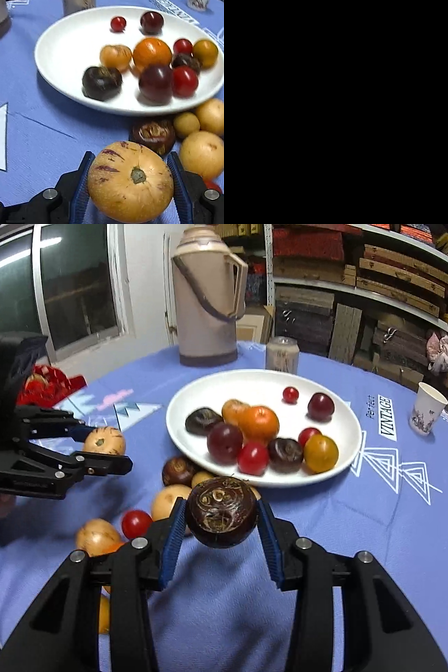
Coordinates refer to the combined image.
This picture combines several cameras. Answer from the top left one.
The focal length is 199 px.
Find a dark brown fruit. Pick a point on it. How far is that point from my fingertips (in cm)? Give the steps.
Where the fingertips would meet: pixel (131, 158), depth: about 13.1 cm
Dark brown fruit: pixel (152, 135), depth: about 17.3 cm
Forward = object depth - fingertip depth = 17.3 - 13.1 = 4.2 cm
Right of the fingertips: about 1.9 cm
Down from the fingertips: about -0.9 cm
Total distance = sqrt(forward^2 + right^2 + down^2) = sqrt(4.2^2 + 1.9^2 + (-0.9)^2) = 4.7 cm
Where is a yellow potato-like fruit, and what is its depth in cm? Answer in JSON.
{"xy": [203, 154], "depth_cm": 14.8}
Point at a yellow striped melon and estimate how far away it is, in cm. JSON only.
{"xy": [130, 181], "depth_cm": 9.0}
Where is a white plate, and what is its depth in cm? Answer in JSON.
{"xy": [66, 54], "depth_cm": 26.2}
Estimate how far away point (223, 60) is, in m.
0.241
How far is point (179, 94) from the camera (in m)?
0.213
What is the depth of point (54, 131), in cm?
19.1
